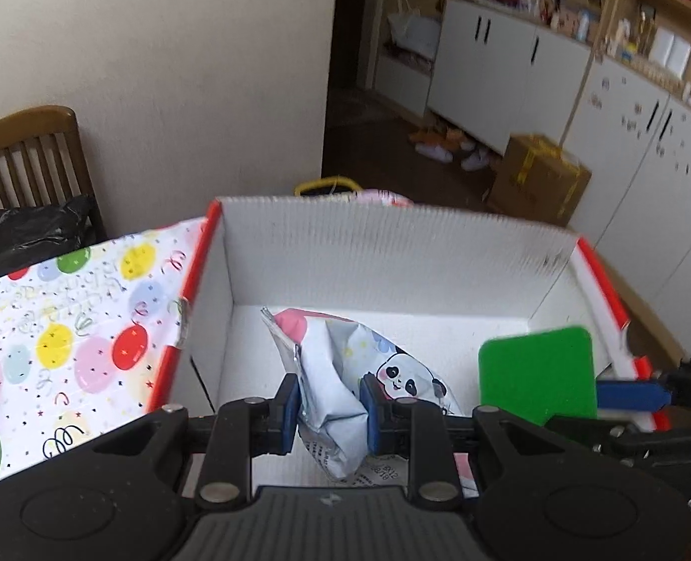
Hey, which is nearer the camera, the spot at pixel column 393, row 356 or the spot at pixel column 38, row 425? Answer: the spot at pixel column 393, row 356
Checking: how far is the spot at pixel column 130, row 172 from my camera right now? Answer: 89.3cm
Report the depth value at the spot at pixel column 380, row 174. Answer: 190.6cm
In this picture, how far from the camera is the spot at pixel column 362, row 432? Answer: 12.0cm
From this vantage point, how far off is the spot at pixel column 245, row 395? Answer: 25.0cm
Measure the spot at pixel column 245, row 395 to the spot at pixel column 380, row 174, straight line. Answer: 179.3cm
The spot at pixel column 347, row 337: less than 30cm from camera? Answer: yes
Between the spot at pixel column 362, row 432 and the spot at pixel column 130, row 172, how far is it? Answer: 104.6cm
